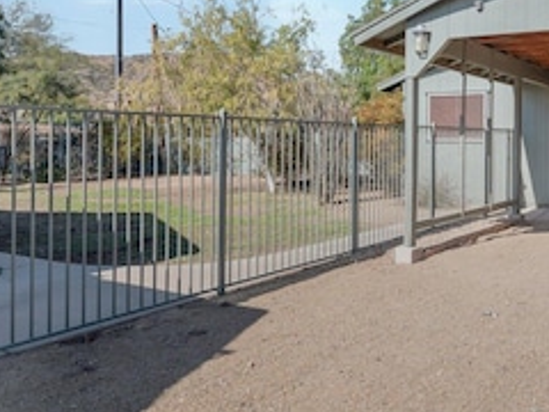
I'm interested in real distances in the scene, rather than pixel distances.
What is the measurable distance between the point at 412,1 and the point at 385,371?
5.04 meters

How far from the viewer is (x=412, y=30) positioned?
25.8 feet

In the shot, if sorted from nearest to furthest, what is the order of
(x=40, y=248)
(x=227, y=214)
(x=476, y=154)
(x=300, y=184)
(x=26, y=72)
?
(x=227, y=214) < (x=300, y=184) < (x=40, y=248) < (x=476, y=154) < (x=26, y=72)

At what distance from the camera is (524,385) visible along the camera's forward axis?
3967mm

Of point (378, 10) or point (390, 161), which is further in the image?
point (378, 10)

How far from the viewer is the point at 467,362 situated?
174 inches

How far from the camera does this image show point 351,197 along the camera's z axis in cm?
802

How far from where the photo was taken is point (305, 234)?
7.91 metres

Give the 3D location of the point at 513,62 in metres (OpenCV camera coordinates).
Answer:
(3.78, -2.26, 10.13)

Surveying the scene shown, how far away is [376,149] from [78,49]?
79.6 feet

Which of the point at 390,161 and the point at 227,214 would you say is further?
the point at 390,161

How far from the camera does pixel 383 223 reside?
348 inches

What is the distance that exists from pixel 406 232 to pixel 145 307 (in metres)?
3.16

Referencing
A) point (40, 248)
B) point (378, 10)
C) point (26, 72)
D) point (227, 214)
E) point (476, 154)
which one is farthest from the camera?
point (378, 10)

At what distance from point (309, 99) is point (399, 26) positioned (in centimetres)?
756

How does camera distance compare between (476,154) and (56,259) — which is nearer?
(56,259)

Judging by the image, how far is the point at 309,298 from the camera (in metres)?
6.29

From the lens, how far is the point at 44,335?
5.30 meters

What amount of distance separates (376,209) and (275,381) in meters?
4.64

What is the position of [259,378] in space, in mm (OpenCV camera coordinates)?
(-52, 1017, 4298)

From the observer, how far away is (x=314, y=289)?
664 centimetres

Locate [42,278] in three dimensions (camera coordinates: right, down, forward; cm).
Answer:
(-215, 65, 722)

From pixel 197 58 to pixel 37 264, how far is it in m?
8.32
